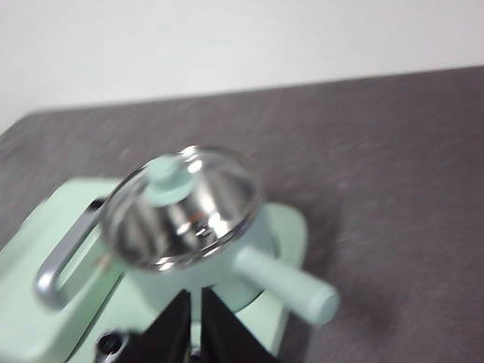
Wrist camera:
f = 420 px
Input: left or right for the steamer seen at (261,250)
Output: Right.
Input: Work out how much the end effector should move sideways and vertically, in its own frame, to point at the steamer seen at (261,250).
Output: Right by 5.9 cm and down by 10.1 cm.
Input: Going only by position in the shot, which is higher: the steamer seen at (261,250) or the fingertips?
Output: The steamer seen at (261,250).
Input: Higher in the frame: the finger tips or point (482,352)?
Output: The finger tips.
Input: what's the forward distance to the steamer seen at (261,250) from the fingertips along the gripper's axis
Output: About 22.4 cm.
